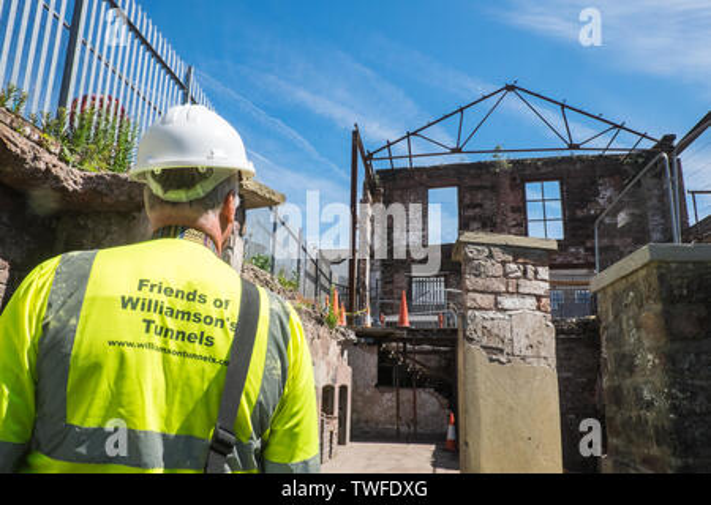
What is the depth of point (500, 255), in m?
5.125
